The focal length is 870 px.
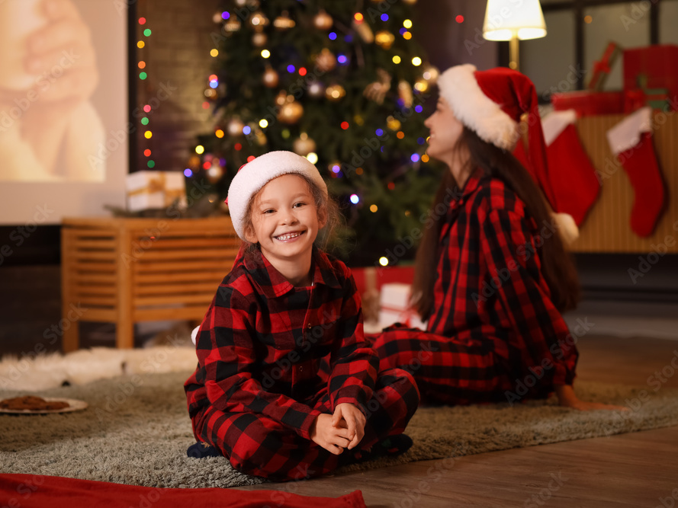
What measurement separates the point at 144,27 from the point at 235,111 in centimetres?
68

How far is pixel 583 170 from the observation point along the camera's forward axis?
393cm

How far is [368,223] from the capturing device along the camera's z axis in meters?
4.65

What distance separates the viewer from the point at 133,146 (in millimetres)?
4227

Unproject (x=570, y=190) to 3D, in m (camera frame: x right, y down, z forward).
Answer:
(1.05, -0.29, 3.95)

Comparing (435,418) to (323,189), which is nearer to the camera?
(323,189)

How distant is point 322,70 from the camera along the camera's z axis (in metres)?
4.51

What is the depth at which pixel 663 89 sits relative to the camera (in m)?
3.90

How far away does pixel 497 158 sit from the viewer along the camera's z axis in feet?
8.18

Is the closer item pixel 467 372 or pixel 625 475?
pixel 625 475

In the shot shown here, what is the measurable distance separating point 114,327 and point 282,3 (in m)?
1.95

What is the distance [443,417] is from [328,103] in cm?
263

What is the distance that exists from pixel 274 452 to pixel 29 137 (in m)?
2.68

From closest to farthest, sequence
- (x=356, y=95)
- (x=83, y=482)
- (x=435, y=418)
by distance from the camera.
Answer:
1. (x=83, y=482)
2. (x=435, y=418)
3. (x=356, y=95)

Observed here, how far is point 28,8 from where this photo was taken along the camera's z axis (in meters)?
3.79

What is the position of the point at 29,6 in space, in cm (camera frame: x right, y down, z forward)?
(-136, -109, 380)

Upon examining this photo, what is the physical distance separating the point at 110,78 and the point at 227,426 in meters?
2.81

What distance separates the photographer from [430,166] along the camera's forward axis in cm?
477

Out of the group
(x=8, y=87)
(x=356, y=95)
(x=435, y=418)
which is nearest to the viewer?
(x=435, y=418)

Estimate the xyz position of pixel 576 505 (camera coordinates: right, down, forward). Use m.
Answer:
(0.43, 0.45, 1.56)

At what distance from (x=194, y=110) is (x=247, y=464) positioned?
3.59 m

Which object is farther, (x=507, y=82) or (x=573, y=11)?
(x=573, y=11)

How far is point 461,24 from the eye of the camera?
538cm
